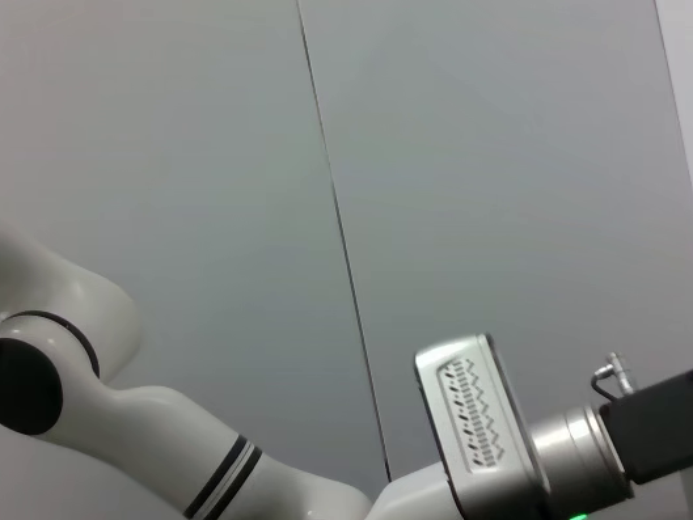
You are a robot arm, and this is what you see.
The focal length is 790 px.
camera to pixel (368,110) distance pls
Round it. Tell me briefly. The z-distance from the camera to pixel (368,110) is 87 cm.
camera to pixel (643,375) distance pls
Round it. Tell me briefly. The z-distance from the camera to pixel (643,375) is 86 cm.
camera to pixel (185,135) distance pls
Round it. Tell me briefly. The z-distance from the camera to pixel (185,135) is 86 cm.
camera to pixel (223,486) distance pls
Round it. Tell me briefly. The z-distance from the camera to pixel (223,486) is 52 cm.
